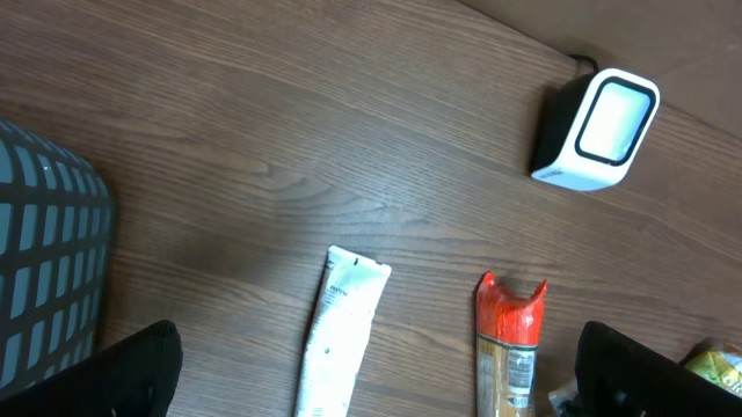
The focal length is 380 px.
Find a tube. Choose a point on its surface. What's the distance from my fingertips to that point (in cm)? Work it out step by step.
Where the fingertips would meet: at (369, 343), depth ≈ 9.5 cm
Tube: at (354, 282), depth ≈ 39.0 cm
Forward = object depth - fingertip depth = 39.0 - 9.5 = 29.5 cm
Right of the fingertips ≈ -1.9 cm
Down from the fingertips ≈ 4.1 cm
Total distance = sqrt(forward^2 + right^2 + down^2) = sqrt(29.5^2 + (-1.9)^2 + 4.1^2) = 29.8 cm
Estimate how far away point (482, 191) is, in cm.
44.3
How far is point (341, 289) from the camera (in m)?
0.388
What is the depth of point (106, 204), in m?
0.324
